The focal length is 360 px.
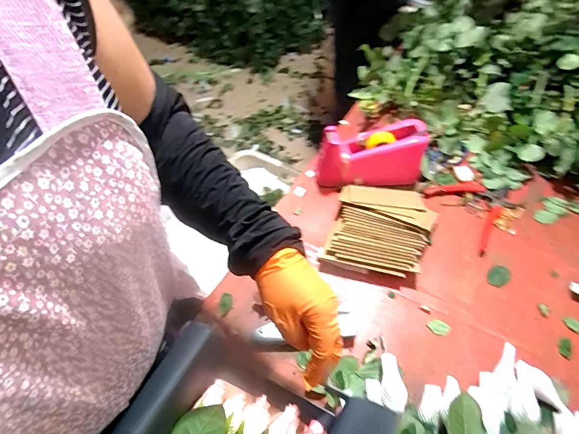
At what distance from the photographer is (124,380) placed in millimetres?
307

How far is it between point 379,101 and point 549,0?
0.47 meters

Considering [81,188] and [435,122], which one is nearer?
[81,188]

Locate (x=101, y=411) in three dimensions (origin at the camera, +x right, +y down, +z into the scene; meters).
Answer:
(-0.155, 0.162, 0.294)

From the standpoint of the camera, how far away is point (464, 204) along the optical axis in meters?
0.67

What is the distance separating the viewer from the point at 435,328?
52.4cm

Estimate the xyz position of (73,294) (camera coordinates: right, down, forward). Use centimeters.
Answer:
(-13.5, 4.9, 22.9)

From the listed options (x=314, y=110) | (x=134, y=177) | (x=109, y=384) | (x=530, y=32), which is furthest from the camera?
(x=314, y=110)

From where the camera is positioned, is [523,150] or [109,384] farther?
[523,150]

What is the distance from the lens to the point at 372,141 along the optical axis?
657mm

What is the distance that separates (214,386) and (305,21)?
7.533 ft

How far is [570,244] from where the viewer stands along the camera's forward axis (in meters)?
0.60

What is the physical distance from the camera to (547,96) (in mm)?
720

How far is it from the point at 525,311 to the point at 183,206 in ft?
1.77

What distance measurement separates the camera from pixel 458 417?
1.264 feet

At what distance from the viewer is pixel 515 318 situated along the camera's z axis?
532mm

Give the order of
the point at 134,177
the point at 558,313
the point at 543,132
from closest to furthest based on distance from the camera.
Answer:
1. the point at 134,177
2. the point at 558,313
3. the point at 543,132

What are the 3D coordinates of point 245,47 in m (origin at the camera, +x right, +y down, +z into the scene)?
(-0.241, -0.949, 2.093)

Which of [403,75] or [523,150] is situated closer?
[523,150]

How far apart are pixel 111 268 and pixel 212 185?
0.15m

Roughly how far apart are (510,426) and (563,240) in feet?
1.17

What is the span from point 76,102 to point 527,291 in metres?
0.65

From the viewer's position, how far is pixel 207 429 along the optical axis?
1.120 feet
